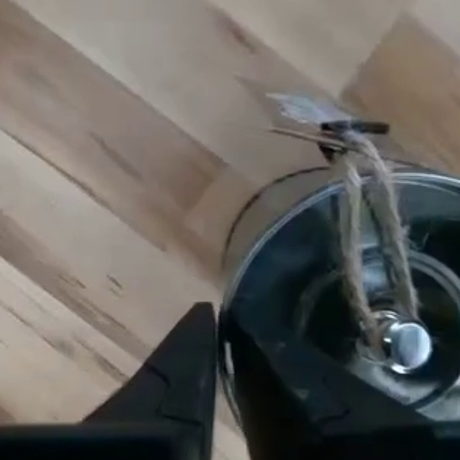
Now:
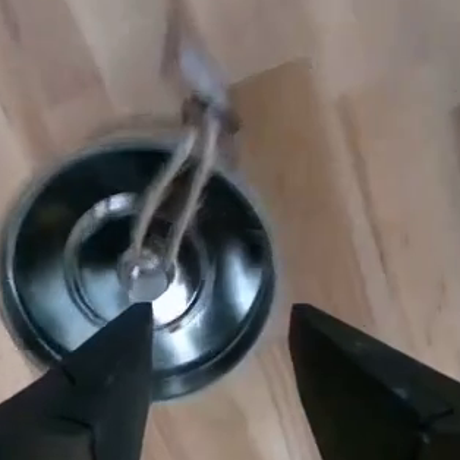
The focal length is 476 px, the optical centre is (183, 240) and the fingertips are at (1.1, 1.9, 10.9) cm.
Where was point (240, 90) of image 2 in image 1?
[358, 89]
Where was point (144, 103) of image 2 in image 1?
[276, 160]
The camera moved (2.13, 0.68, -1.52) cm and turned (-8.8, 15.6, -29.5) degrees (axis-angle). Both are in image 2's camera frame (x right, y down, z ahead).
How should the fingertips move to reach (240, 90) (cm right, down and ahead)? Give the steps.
In image 1: (358, 89)
Lens distortion: small
Without the rotation = (358, 89) rotated by (8.8, -15.6, 29.5) degrees = (298, 96)
Shift in x = 298 - 240 = 58 px
Pixels from centre = 298 - 183 = 115 px
Depth = (focal length * move right - pixels from centre * move ahead) / shift = (476 * 2.13 - 115 * (-1.52)) / 58 = (1013.88 - (-174.8)) / 58 = 1188.68 / 58 = 20.5 cm
Right of the camera = (x - centre x) * depth / focal length = (240 - 183) * 20.5 / 476 = 2.5 cm
Down from the camera = (y - centre y) * depth / focal length = (90 - 240) * 20.5 / 476 = -6.5 cm
From the fingertips = (right, down, depth) - fingertips = (2.5, -6.5, 20.5) - (1.1, 1.9, 10.9) = (1.4, -8.4, 9.6) cm
Between the fingers? no
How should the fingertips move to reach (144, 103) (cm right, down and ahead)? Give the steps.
In image 1: (276, 160)
Lens distortion: small
Without the rotation = (276, 160) rotated by (8.8, -15.6, 29.5) degrees = (197, 113)
Shift in x = 197 - 144 = 53 px
Pixels from centre = 197 - 183 = 14 px
Depth = (focal length * move right - pixels from centre * move ahead) / shift = (476 * 2.13 - 14 * (-1.52)) / 53 = (1013.88 - (-21.28)) / 53 = 1035.16 / 53 = 19.5 cm
Right of the camera = (x - centre x) * depth / focal length = (144 - 183) * 19.5 / 476 = -1.6 cm
Down from the camera = (y - centre y) * depth / focal length = (103 - 240) * 19.5 / 476 = -5.6 cm
From the fingertips = (right, down, depth) - fingertips = (-1.6, -5.6, 19.5) - (1.1, 1.9, 10.9) = (-2.7, -7.5, 8.6) cm
Between the fingers? no
